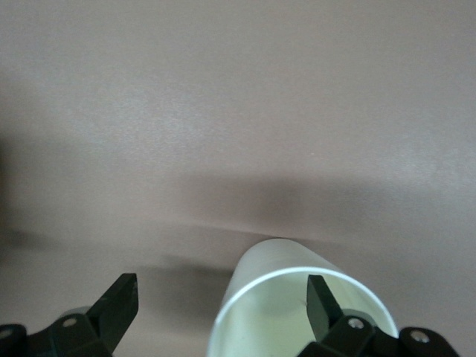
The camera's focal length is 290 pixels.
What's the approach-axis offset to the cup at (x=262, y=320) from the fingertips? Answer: Approximately 0.024 meters.
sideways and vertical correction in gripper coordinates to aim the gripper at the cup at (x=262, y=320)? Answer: Right: 0.025 meters; down: 0.032 meters.
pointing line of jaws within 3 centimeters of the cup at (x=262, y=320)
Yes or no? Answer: No.
